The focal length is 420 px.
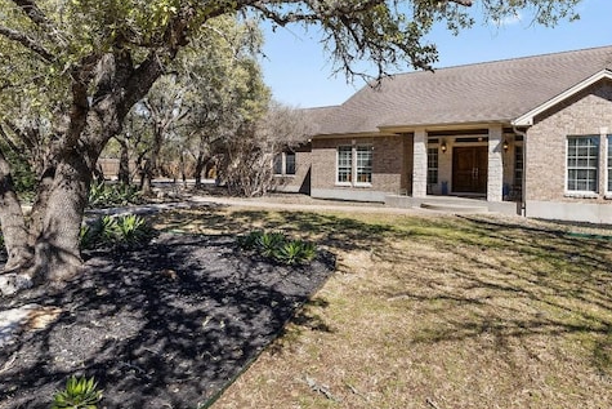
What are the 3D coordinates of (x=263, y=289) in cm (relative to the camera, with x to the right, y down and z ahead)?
(-58, 116, 585)

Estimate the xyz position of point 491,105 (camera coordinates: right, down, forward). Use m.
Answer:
(7.73, -4.14, 17.21)

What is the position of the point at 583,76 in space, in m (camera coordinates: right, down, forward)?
(11.18, -5.15, 16.55)

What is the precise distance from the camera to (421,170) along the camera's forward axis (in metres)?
18.5

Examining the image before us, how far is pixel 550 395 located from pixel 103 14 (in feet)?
19.9

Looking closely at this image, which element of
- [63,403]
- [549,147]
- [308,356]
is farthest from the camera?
[549,147]

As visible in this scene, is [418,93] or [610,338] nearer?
[610,338]

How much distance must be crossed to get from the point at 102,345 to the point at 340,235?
6.94 m

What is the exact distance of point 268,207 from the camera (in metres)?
17.0

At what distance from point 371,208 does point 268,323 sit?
12591mm

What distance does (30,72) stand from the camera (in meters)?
6.94

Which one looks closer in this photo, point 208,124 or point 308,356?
point 308,356

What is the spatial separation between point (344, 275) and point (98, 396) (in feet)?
13.9

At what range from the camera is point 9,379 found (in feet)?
11.9

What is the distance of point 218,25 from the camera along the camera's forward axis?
14432mm

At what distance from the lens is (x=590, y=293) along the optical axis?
249 inches

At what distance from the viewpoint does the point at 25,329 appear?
14.5ft

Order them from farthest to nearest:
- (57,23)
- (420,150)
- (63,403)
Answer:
(420,150) > (57,23) > (63,403)

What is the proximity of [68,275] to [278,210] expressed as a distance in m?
10.1

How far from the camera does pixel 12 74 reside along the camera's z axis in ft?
24.8

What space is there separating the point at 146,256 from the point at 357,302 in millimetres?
3644

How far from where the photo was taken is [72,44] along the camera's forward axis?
194 inches

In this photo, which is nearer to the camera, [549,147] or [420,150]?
[549,147]
